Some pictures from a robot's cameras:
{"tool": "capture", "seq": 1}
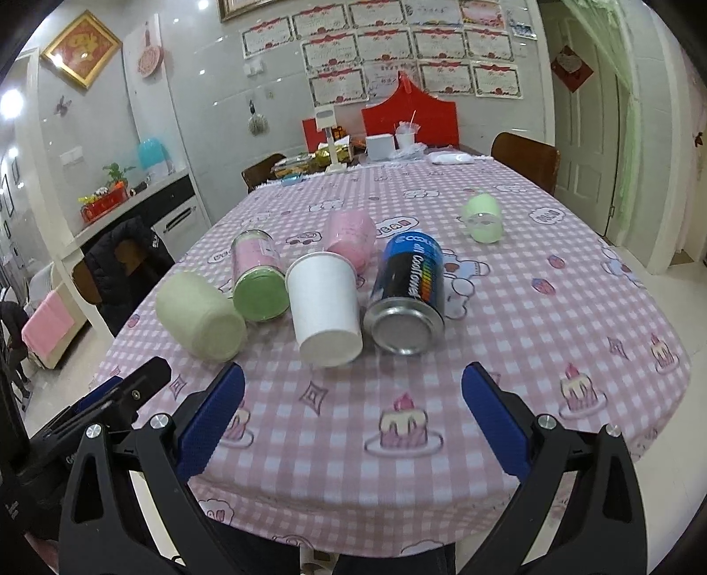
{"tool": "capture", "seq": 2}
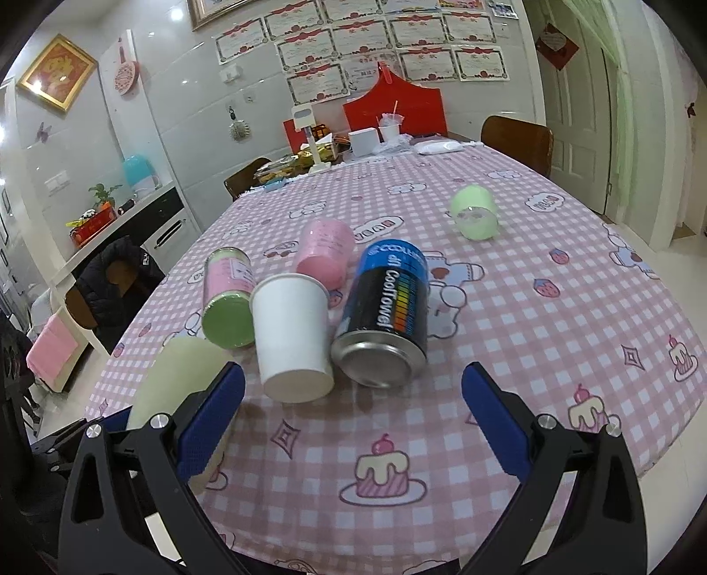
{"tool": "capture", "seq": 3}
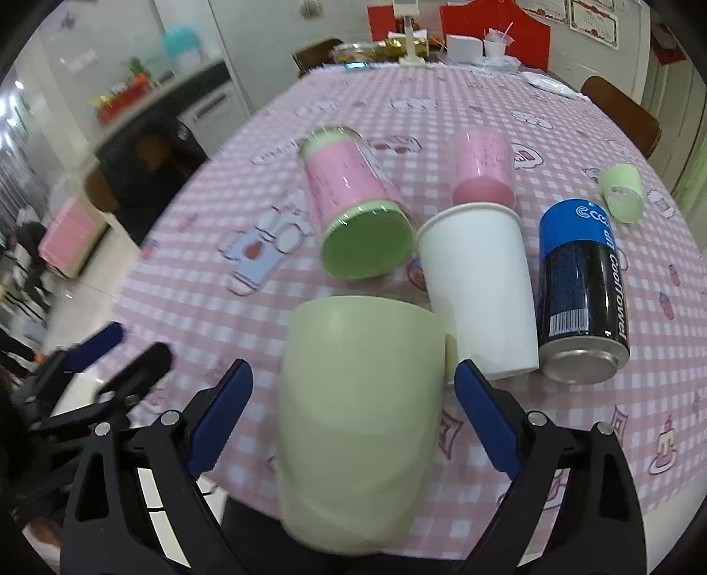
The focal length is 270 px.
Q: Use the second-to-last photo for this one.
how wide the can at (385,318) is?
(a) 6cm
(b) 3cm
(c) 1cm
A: (a)
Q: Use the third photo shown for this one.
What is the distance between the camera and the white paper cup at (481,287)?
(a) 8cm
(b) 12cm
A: (b)
